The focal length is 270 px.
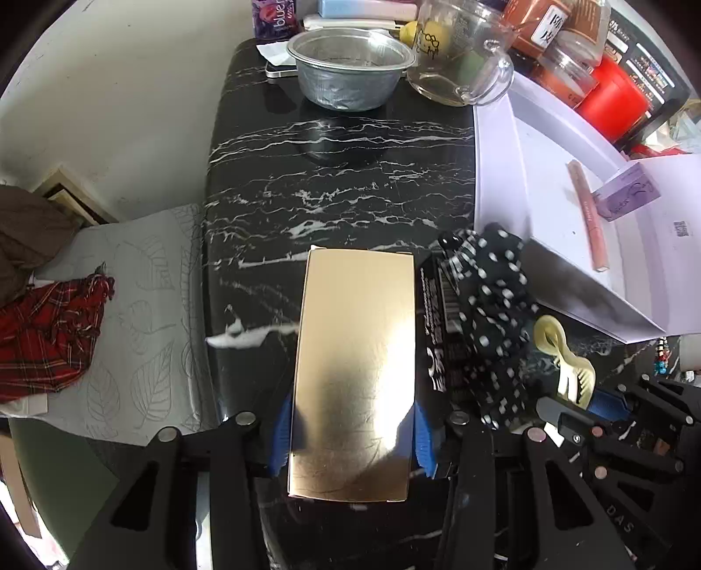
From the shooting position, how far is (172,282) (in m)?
0.414

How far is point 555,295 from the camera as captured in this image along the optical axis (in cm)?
13.9

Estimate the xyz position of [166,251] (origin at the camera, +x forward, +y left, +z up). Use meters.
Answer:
(0.424, 0.351, 0.085)

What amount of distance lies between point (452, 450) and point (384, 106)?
242 millimetres

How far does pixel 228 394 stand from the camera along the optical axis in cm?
12.9

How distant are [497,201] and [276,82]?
222 millimetres

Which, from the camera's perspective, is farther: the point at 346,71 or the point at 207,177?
the point at 207,177

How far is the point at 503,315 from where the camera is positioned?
88 millimetres

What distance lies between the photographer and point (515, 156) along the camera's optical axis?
0.403ft

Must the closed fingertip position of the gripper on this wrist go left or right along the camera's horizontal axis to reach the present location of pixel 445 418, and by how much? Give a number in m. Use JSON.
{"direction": "right", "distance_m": 0.031}

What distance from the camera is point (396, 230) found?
0.160 meters

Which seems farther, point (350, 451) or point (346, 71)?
point (346, 71)

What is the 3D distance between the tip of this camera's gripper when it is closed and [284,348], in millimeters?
36

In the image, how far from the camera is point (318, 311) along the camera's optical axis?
104 mm

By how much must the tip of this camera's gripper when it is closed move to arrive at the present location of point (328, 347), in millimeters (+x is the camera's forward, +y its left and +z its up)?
(-32, 7, 16)

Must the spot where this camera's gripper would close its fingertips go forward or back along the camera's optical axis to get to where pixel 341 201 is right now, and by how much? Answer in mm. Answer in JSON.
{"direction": "forward", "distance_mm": 30}

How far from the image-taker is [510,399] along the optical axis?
0.098m

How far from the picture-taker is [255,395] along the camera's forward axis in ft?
0.427

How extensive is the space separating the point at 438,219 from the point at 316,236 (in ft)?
0.262

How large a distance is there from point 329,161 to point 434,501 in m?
0.232

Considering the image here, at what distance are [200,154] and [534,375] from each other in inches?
23.80

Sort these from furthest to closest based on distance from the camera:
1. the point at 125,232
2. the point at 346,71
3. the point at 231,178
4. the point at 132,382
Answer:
the point at 125,232
the point at 132,382
the point at 231,178
the point at 346,71

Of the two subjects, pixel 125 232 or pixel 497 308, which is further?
pixel 125 232

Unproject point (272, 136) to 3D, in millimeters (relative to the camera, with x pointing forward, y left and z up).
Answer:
(170, 58, 120)

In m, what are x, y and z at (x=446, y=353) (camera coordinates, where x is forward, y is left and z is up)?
(0.117, -0.045, -0.026)

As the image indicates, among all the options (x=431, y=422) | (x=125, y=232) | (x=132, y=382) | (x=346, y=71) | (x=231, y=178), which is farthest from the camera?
(x=125, y=232)

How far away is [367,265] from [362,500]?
0.305ft
